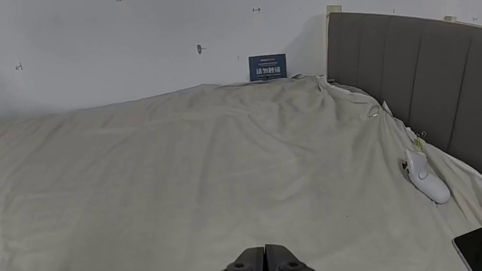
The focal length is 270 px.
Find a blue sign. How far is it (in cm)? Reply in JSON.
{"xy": [264, 67], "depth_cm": 125.8}
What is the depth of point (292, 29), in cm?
121.3
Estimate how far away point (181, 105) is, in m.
0.94
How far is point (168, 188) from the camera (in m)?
0.52
